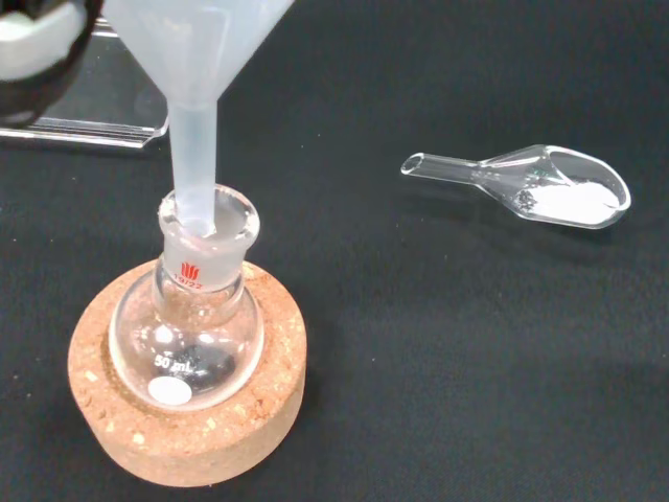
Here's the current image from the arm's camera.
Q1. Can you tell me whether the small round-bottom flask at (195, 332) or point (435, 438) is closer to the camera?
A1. small round-bottom flask at (195, 332)

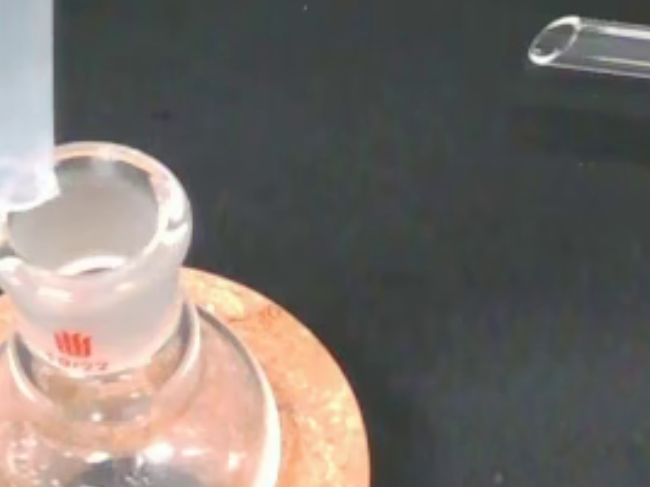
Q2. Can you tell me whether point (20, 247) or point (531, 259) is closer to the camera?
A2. point (20, 247)

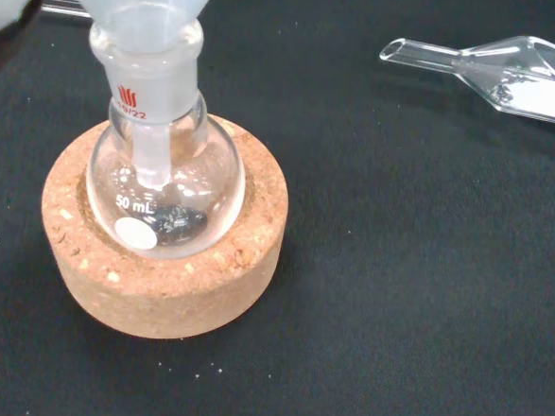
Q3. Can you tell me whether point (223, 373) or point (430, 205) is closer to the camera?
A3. point (223, 373)

